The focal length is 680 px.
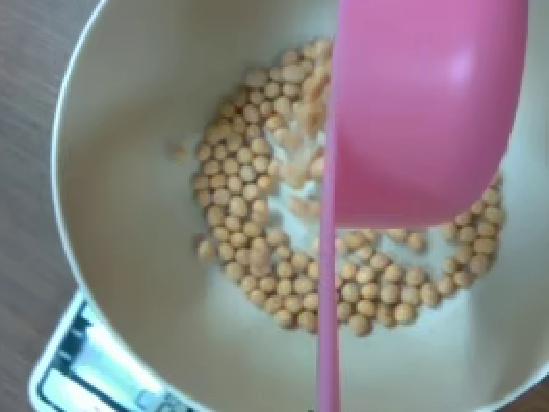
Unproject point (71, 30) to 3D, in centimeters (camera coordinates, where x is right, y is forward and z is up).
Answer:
(-9.5, 32.9, 8.4)

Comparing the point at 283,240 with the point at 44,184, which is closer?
the point at 283,240

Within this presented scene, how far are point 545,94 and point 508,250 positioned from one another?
55 mm

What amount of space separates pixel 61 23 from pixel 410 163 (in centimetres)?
26.4

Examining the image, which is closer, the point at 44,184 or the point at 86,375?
the point at 86,375

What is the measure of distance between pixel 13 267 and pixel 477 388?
21.9 cm

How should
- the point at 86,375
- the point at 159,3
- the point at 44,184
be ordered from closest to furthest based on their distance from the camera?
the point at 159,3 < the point at 86,375 < the point at 44,184

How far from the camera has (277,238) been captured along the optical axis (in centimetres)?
25.3

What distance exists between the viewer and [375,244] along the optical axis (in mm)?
244

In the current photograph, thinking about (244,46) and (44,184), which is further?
(44,184)

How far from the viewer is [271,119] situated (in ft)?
0.848

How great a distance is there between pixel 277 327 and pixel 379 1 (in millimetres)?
153

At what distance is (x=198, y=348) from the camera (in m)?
0.211

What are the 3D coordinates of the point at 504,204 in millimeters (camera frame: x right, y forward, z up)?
(82, 234, 0)

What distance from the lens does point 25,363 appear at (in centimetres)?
30.4

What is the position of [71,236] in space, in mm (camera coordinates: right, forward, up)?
(-58, 199, -9)

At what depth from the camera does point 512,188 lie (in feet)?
0.767

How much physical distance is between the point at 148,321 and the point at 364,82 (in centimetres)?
12.4

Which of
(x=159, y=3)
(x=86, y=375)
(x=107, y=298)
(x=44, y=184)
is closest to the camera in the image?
(x=107, y=298)

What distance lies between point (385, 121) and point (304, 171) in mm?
146

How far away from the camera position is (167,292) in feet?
0.736

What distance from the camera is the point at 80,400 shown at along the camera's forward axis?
0.279m

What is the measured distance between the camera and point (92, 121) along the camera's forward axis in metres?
0.216
